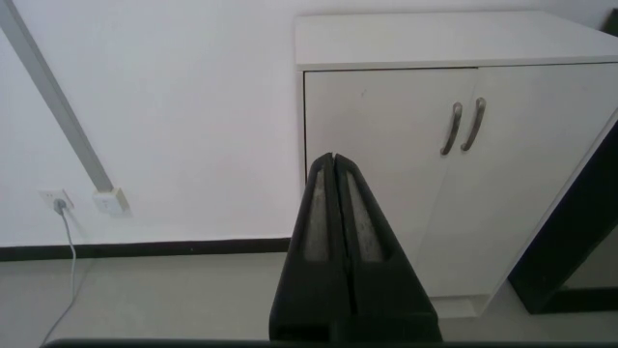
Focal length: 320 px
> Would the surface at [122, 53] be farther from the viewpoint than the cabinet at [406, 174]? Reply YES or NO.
YES
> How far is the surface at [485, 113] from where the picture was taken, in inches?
17.4in
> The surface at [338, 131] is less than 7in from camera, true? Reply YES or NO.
NO
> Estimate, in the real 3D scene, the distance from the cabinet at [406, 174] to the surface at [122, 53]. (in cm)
58.6cm
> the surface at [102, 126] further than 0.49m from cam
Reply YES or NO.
YES
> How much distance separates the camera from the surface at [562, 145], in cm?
48.7cm
